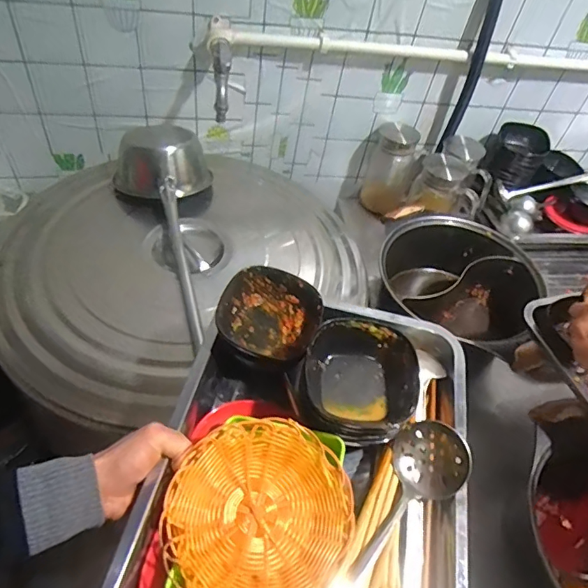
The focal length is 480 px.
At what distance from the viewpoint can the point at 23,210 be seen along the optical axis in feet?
2.841

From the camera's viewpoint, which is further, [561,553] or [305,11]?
[305,11]

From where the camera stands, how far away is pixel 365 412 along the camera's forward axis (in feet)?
1.554

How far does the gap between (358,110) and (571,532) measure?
32.68 inches

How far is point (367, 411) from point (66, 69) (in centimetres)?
80.3

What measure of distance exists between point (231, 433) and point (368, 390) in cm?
14.8

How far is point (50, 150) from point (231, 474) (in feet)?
2.735

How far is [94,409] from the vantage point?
24.80 inches

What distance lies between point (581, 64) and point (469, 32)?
285 mm

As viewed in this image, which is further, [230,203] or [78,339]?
[230,203]

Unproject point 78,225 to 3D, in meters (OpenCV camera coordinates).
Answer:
(-0.368, -0.117, 0.819)

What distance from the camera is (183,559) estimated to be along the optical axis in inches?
14.97

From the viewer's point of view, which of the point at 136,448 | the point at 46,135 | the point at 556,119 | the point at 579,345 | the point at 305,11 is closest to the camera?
the point at 136,448

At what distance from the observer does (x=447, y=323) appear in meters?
0.942

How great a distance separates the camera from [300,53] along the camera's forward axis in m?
0.895

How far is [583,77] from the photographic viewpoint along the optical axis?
1.036m

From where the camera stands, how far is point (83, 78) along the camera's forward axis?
0.874 meters

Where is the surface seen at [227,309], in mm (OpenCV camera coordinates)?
(-73, 17, 526)

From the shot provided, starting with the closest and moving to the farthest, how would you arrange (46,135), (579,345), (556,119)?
(579,345), (46,135), (556,119)

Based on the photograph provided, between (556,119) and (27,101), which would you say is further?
(556,119)

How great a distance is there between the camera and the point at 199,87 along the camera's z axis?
0.905 meters

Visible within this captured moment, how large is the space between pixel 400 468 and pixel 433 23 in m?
0.815

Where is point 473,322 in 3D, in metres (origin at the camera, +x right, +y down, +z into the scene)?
(0.362, 0.057, 0.967)
